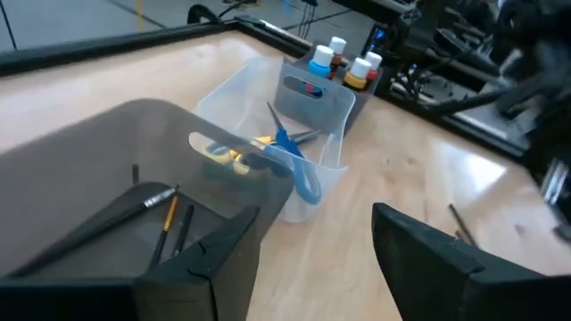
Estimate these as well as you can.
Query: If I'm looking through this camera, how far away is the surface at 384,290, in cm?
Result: 26.3 cm
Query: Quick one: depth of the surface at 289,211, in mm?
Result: 282 mm
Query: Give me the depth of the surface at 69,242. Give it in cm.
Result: 20.6 cm
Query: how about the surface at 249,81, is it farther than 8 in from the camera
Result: yep
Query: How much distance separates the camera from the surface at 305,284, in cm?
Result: 24.3 cm
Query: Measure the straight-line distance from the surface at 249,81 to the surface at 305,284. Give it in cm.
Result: 29.0 cm
